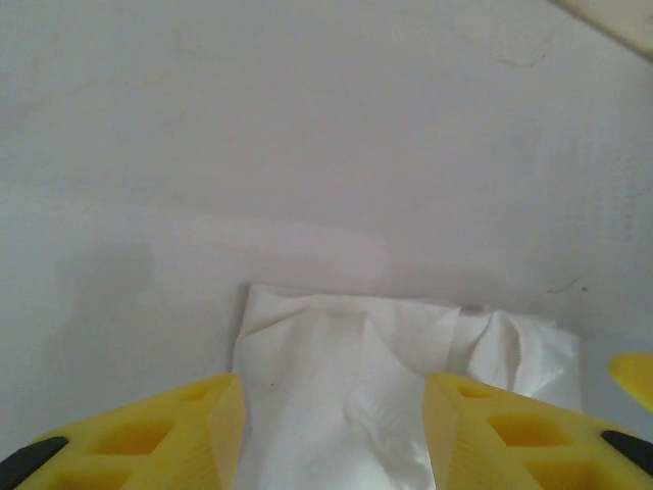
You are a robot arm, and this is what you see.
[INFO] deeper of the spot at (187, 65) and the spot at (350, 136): The spot at (350, 136).
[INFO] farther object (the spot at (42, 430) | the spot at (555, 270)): The spot at (555, 270).
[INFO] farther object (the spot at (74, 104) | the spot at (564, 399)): The spot at (564, 399).
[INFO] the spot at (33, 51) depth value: 152 mm.
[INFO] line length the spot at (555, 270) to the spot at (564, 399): 94 mm.
